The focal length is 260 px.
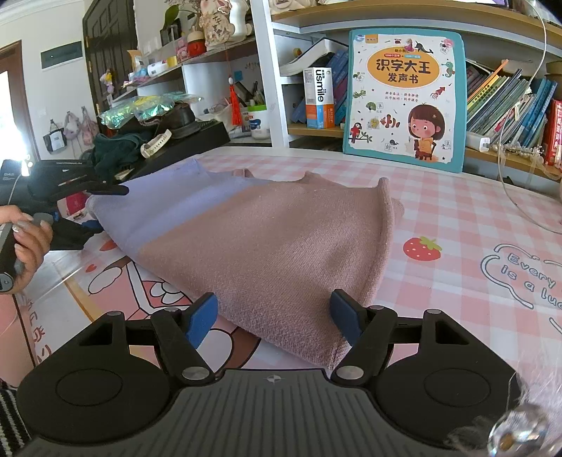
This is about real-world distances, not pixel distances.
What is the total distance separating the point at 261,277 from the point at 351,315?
67 millimetres

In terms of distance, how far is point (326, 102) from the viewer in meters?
0.516

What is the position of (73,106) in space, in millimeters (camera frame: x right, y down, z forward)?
(-1830, -1171, 1666)

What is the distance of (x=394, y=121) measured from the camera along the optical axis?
412mm

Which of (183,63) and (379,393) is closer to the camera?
(379,393)

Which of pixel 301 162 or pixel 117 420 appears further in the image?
pixel 301 162

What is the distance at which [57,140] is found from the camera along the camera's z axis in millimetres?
1672

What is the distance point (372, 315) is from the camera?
88mm

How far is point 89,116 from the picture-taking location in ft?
6.007

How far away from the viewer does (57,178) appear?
8.42 inches

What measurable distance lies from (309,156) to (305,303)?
0.413 metres

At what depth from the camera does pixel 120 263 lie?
0.253m

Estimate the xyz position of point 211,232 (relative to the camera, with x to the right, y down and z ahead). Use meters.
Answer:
(-0.049, -0.001, 0.204)

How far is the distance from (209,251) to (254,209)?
0.059 metres

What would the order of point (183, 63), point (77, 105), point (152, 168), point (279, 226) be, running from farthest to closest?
1. point (77, 105)
2. point (183, 63)
3. point (152, 168)
4. point (279, 226)

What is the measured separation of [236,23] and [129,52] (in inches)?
36.92

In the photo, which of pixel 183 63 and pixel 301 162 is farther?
pixel 183 63

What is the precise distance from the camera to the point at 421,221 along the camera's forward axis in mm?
251

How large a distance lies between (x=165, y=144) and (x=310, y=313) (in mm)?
652

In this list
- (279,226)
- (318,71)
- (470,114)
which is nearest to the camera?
(279,226)

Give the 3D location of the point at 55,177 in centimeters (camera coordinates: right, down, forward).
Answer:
(-24.1, -6.3, 21.2)

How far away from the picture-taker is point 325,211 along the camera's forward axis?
0.202m

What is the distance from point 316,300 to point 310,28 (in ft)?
2.177
